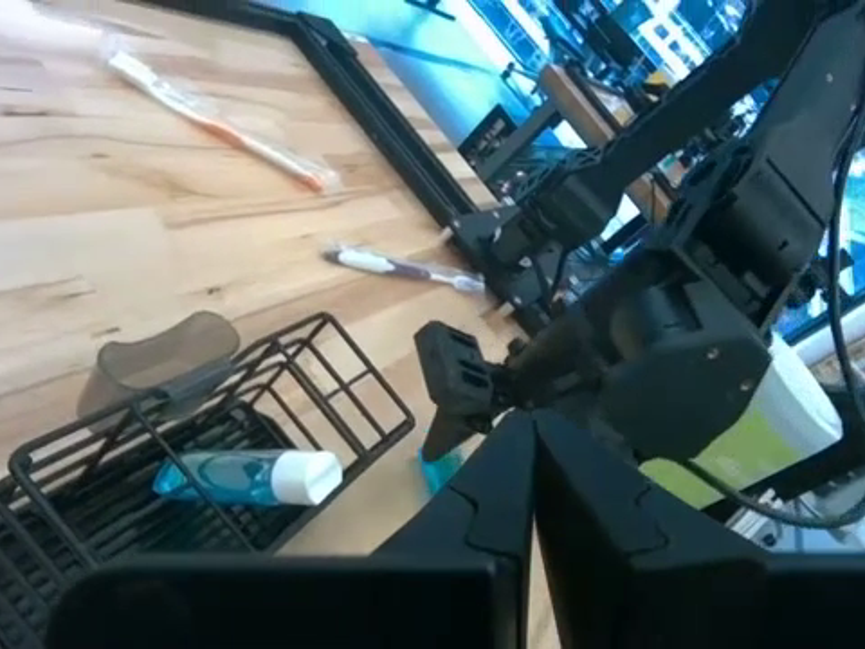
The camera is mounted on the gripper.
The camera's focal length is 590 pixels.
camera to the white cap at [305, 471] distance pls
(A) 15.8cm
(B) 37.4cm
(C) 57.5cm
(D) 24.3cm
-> D
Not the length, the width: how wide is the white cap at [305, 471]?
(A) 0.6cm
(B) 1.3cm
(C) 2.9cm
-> C
